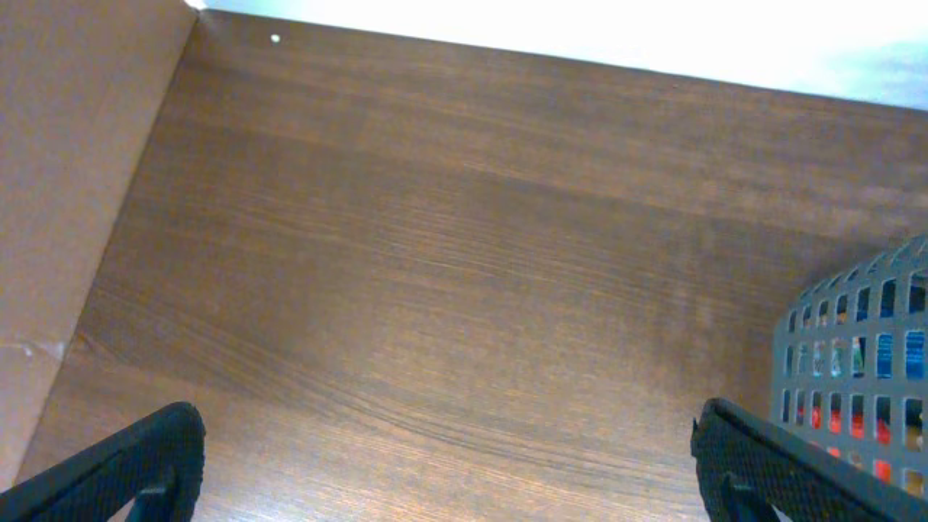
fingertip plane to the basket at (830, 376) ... 18.2 cm
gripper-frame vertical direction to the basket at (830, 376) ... Down
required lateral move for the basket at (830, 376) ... Right
